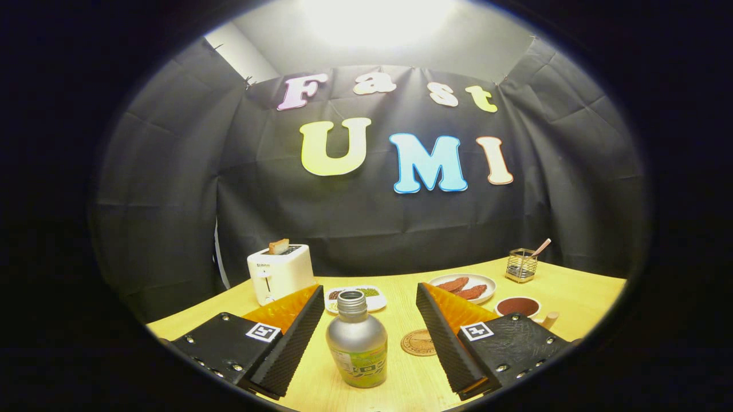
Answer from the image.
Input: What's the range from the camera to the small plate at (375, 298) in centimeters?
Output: 38.6 cm
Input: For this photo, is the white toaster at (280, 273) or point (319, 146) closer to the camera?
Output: The white toaster at (280, 273)
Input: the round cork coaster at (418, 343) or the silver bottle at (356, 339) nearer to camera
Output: The silver bottle
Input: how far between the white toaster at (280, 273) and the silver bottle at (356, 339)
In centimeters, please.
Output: 28.5 cm
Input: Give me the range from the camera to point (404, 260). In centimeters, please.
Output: 67.2 cm
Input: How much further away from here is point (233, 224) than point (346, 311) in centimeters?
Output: 52.2 cm
